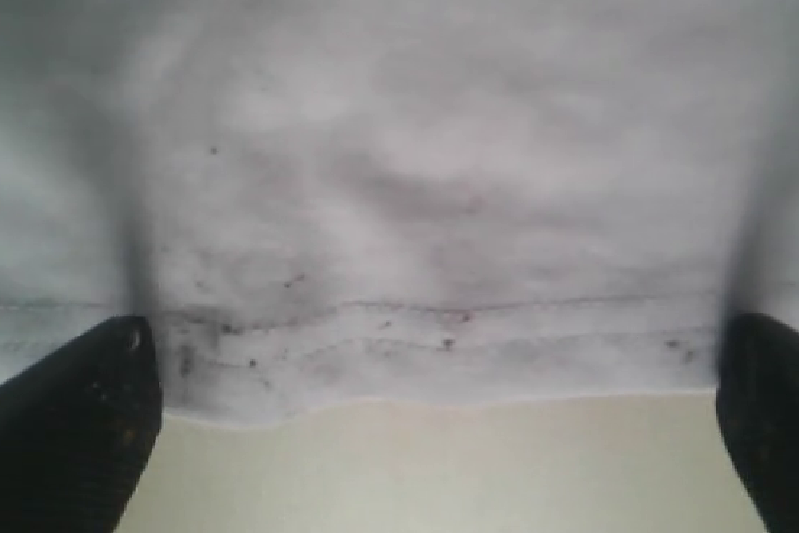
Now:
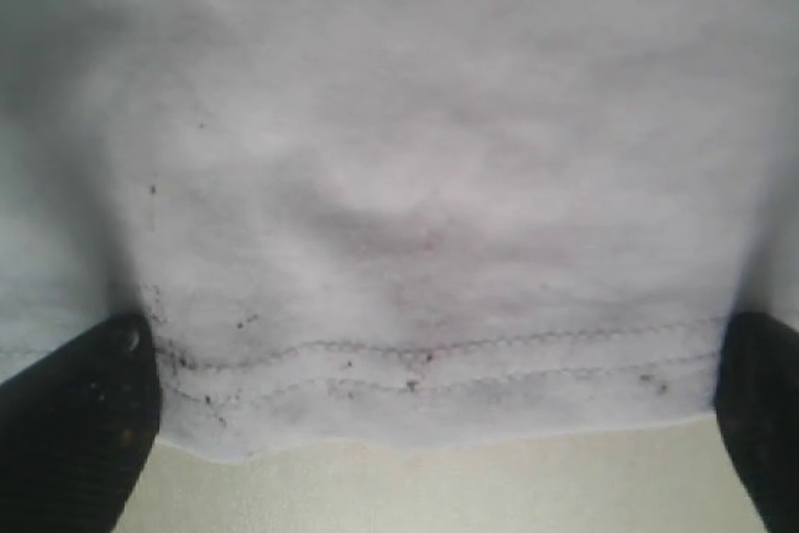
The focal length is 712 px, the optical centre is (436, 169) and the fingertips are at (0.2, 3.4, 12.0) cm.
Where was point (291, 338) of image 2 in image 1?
[334, 298]
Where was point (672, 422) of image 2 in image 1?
[696, 389]
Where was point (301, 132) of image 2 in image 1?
[356, 99]
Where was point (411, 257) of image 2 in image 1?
[453, 221]
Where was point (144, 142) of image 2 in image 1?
[207, 105]
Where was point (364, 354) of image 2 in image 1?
[402, 314]
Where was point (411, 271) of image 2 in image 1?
[452, 235]
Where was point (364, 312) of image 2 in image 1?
[404, 273]
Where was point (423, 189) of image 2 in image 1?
[463, 157]
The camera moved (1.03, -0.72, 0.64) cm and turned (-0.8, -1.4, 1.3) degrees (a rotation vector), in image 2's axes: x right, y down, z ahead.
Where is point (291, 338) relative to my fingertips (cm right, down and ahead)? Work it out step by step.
Same point in image 1: (334, 298)
Lens distortion: small
Without the rotation = (334, 298) rotated by (0.8, 1.4, -1.3) degrees = (355, 289)
Shift in x = 355 − 291 = 64 px
Pixels from centre = 355 − 436 = -81 px
Depth = (focal length × move right − pixels from centre × move ahead) / shift = (712 × 1.03 − (-81) × 0.64) / 64 = (733.36 − (-51.84)) / 64 = 785.2 / 64 = 12.3 cm
Right of the camera = (x − centre x) × depth / focal length = (291 − 436) × 12.3 / 712 = -2.5 cm
Down from the camera = (y − centre y) × depth / focal length = (338 − 169) × 12.3 / 712 = 2.9 cm
Offset = (right, down, depth) − fingertips = (-2.5, 2.9, 12.3) − (0.2, 3.4, 12.0) = (-2.7, -0.5, 0.3) cm
Would the fingertips close on that exact spot? maybe
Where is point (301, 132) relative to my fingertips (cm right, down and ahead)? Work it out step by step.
Same point in image 1: (356, 99)
Lens distortion: small
Without the rotation = (356, 99) rotated by (0.8, 1.4, -1.3) degrees = (372, 91)
Shift in x = 372 − 301 = 71 px
Pixels from centre = 372 − 436 = -64 px
Depth = (focal length × move right − pixels from centre × move ahead) / shift = (712 × 1.03 − (-64) × 0.64) / 71 = (733.36 − (-40.96)) / 71 = 774.32 / 71 = 10.9 cm
Right of the camera = (x − centre x) × depth / focal length = (301 − 436) × 10.9 / 712 = -2.1 cm
Down from the camera = (y − centre y) × depth / focal length = (132 − 169) × 10.9 / 712 = -0.6 cm
Offset = (right, down, depth) − fingertips = (-2.1, -0.6, 10.9) − (0.2, 3.4, 12.0) = (-2.3, -4.0, -1.1) cm
Would the fingertips close on that exact spot? no
